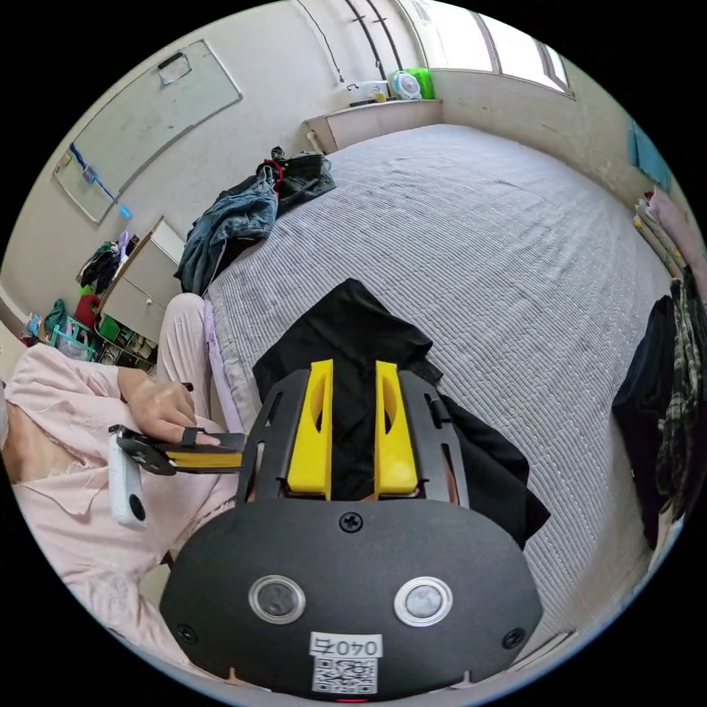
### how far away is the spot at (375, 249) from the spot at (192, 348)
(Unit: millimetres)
about 635 millimetres

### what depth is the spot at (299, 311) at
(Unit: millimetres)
about 446 millimetres

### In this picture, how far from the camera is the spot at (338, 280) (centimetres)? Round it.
about 45 centimetres

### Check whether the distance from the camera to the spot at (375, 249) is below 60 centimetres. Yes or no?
yes

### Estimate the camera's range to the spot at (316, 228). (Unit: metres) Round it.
about 0.58 metres

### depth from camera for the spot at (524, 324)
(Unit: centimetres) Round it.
about 31 centimetres

